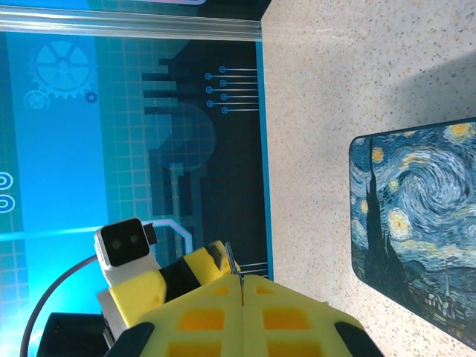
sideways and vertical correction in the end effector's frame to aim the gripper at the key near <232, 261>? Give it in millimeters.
left: 8, then down: 98
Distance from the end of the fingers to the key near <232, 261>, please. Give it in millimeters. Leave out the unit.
158
